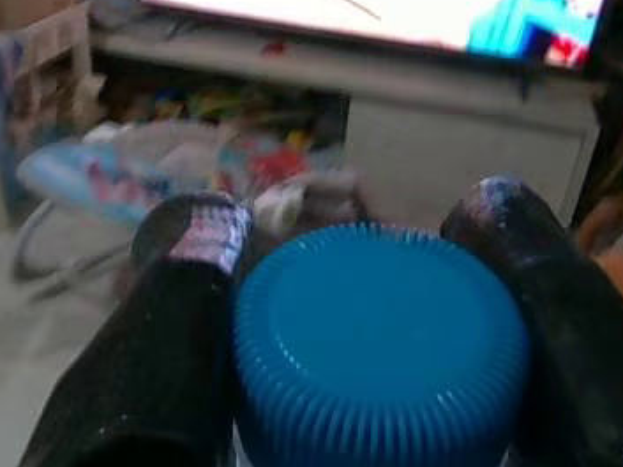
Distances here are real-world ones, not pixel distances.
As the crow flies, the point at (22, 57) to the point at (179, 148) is 14.5 in.
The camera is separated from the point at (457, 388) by 2.5 in.
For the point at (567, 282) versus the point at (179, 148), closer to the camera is the point at (567, 282).
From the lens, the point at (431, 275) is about 2.9 in away.
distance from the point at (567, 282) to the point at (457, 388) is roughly 0.7 in
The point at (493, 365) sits 2.6 in from the camera.
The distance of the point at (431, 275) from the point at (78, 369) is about 1.4 in.
